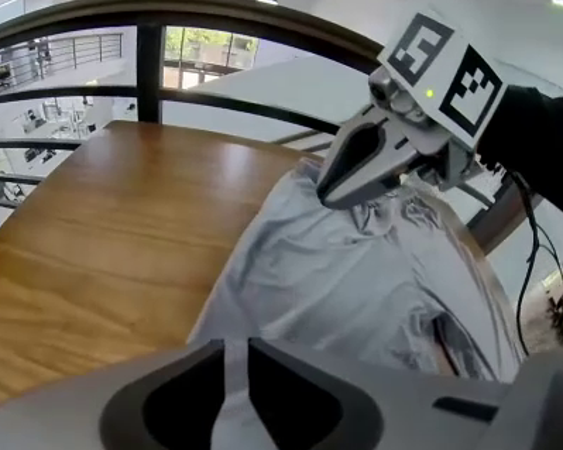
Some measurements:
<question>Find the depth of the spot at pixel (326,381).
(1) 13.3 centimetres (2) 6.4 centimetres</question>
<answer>2</answer>
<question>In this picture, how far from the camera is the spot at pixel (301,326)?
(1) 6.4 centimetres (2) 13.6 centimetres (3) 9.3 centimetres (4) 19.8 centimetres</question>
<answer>4</answer>
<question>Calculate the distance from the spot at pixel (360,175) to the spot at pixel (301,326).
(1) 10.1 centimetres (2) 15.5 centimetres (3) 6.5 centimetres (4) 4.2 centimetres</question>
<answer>2</answer>
